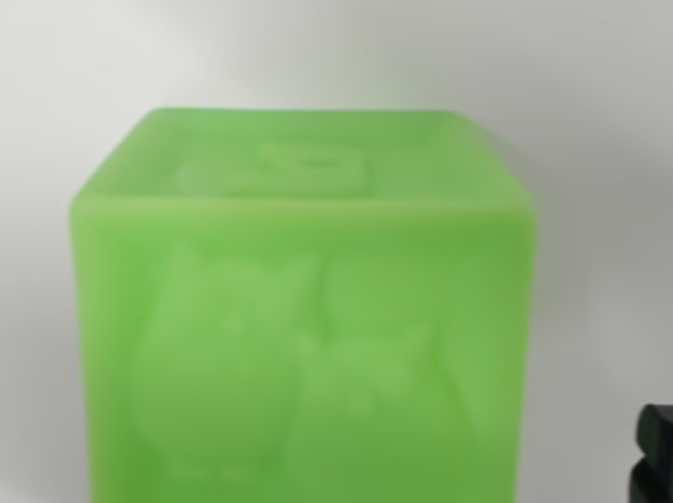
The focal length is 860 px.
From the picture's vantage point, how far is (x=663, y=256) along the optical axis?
15.4 centimetres

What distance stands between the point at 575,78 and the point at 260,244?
0.072m

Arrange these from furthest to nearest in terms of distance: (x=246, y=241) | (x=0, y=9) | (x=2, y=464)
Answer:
(x=2, y=464), (x=0, y=9), (x=246, y=241)

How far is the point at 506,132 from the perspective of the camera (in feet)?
0.477

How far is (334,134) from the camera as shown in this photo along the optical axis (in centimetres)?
12.7

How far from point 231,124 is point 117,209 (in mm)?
41

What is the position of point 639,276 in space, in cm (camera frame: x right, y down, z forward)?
(5.4, 0.4, 15.5)

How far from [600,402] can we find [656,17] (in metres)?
0.070

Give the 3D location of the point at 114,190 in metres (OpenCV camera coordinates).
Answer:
(-0.025, -0.007, 0.097)

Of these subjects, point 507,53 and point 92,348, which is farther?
point 507,53

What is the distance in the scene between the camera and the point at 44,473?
6.51 inches

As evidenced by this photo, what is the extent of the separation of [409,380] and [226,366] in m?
0.022

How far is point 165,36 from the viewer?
0.138 metres

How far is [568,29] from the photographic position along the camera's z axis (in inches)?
5.50

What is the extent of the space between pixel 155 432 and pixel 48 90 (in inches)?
2.63

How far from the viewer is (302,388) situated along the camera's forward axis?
10.3cm

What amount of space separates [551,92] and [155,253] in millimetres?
78

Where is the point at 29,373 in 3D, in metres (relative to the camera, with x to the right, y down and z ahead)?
(-0.056, 0.022, 0.158)

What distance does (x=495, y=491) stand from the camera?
0.108 meters

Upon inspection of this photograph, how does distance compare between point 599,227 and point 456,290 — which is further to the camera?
point 599,227

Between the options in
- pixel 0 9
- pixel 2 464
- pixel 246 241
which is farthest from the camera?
pixel 2 464

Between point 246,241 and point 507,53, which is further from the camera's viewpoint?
point 507,53

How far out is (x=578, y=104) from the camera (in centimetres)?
14.4
